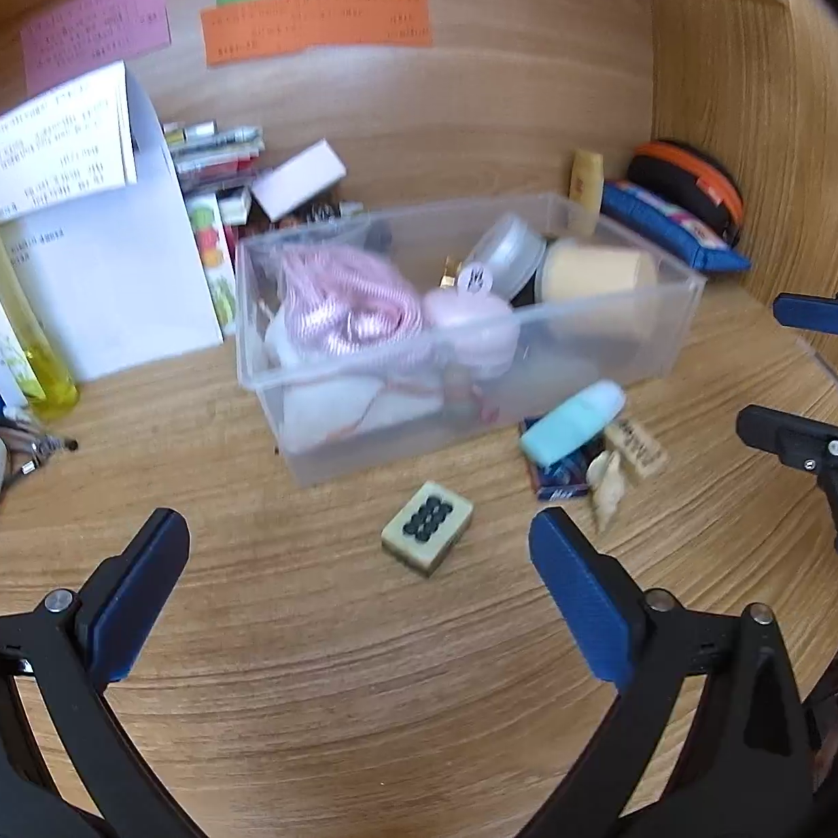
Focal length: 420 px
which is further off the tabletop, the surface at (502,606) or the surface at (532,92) The surface at (532,92).
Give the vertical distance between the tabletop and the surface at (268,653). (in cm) 0.0 centimetres.
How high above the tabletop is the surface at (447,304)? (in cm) 4.8 centimetres.
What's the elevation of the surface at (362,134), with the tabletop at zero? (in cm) 12.0 centimetres.
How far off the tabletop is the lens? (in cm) 16.4 centimetres.
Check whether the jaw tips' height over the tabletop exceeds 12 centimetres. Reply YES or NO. NO.
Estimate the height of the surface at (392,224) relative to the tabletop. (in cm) 6.6 centimetres.
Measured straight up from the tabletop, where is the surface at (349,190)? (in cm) 6.5 centimetres.
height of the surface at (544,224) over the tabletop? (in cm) 5.3 centimetres.
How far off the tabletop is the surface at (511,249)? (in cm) 6.8 centimetres.
